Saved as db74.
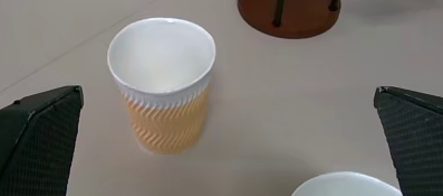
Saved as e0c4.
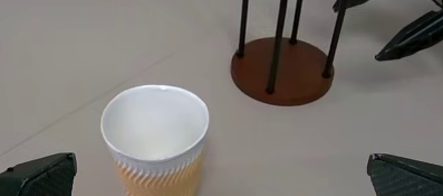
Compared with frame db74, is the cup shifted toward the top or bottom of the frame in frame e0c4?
Bottom.
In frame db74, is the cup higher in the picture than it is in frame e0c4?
Yes.
